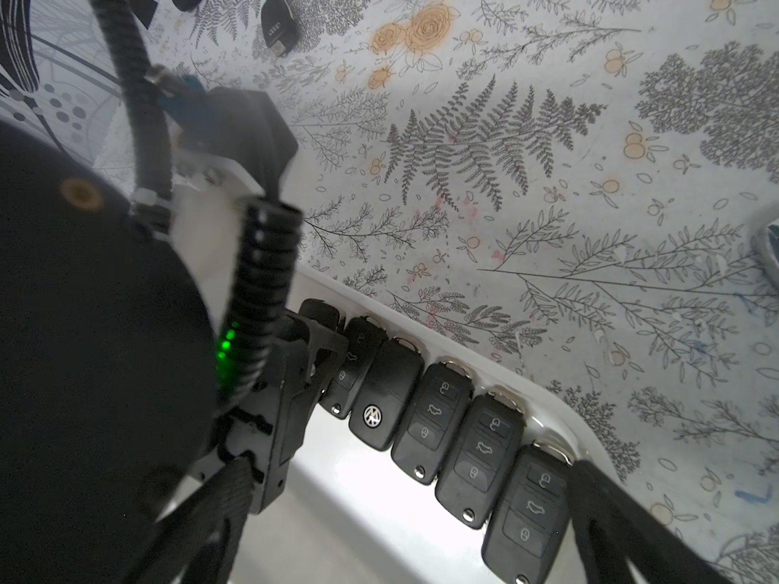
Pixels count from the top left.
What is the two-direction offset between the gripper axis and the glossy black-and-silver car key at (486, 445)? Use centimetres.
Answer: right 4.3 centimeters, down 6.5 centimeters
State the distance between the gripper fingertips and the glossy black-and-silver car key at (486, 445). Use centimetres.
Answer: 10.2 centimeters
